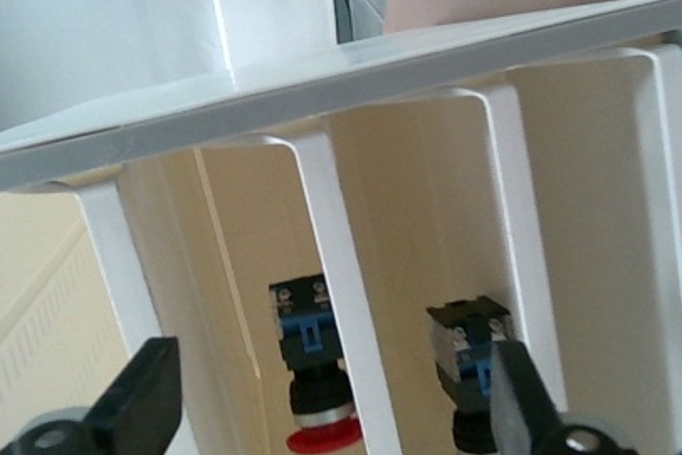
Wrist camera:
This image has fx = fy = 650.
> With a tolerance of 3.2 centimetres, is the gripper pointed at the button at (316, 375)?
No
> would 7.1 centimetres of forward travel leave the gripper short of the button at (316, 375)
Yes
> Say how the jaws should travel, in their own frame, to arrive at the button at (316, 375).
1.7 centimetres left, 5.8 centimetres down, 13.1 centimetres forward
